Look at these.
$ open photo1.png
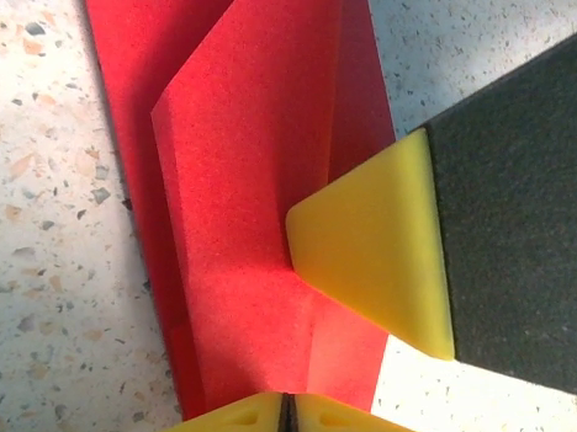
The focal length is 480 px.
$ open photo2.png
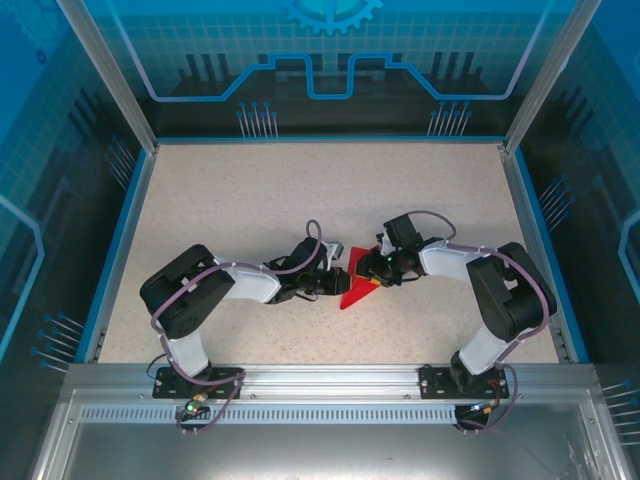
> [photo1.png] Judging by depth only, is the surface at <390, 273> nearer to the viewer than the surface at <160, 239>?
Yes.
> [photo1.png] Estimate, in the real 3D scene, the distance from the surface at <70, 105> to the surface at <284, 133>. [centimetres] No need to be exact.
~4 centimeters.
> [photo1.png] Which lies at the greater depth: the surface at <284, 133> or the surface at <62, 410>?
The surface at <284, 133>.
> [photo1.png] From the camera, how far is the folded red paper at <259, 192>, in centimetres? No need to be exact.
~10 centimeters.
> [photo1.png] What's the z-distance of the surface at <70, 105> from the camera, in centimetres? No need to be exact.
~9 centimeters.
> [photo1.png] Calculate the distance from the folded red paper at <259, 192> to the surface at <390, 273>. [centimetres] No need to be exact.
~4 centimeters.
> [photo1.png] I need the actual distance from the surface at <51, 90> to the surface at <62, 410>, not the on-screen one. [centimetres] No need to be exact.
~6 centimeters.
